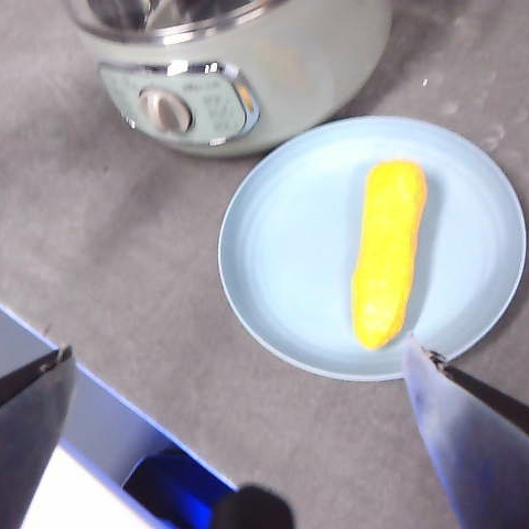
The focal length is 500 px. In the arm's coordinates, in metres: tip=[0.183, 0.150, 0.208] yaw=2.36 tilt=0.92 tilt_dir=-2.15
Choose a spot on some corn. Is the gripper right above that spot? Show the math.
Corn: pixel (387, 252)
Going straight down, the gripper lands at: (322, 465)
Gap right in the image ≈ 0.053 m
Gap up in the image ≈ 0.116 m
Image right, in the arm's axes = (cos(yaw), sin(yaw)) = (cos(2.36), sin(2.36)) = (-0.710, 0.704)
Image up, in the arm's axes = (-sin(yaw), cos(yaw)) = (-0.704, -0.710)
Move = gap right · image right + gap up · image up = 0.053 · (-0.710, 0.704) + 0.116 · (-0.704, -0.710) = (-0.119, -0.045) m
Target = tip + move = (0.183, 0.150) + (-0.119, -0.045) = (0.064, 0.105) m
Distance to move = √((-0.119)² + (-0.045)²) = 0.127 m
Lined up (within 0.02 m)? 0.127 ≥ 0.02, so no
